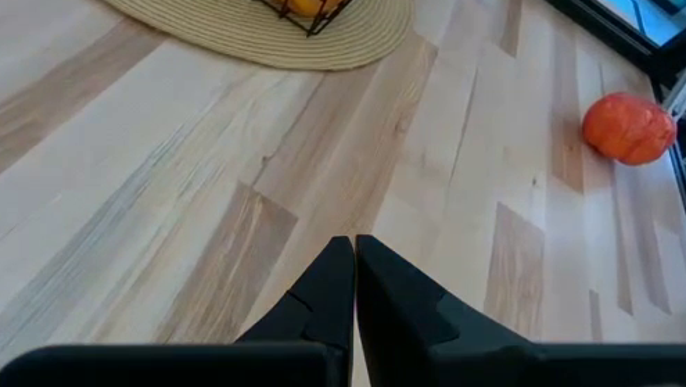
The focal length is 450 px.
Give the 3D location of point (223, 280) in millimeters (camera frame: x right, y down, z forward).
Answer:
(-60, 43, 221)

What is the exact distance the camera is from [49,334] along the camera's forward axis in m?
0.17

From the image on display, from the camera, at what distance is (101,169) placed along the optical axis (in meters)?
0.22

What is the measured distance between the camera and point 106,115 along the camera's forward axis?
23.4 cm

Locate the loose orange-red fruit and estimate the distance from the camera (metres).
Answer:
[628,128], 0.443 metres

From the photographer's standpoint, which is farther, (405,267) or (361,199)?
(361,199)

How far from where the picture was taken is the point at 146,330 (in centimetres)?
19.3

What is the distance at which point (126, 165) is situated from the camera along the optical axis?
22.6 centimetres

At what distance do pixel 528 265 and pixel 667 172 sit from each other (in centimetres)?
31.8

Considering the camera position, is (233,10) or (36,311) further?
(233,10)

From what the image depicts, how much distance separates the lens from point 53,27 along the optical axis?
0.24m

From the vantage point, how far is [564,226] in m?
0.38

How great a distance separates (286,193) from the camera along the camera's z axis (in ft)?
0.87

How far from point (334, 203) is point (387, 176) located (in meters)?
0.05

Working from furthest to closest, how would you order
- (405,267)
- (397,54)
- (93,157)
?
(397,54) → (93,157) → (405,267)

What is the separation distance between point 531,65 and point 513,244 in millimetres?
266

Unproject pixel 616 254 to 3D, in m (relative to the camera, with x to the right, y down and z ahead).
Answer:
(0.231, 0.052, 0.398)

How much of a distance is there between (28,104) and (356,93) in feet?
0.71
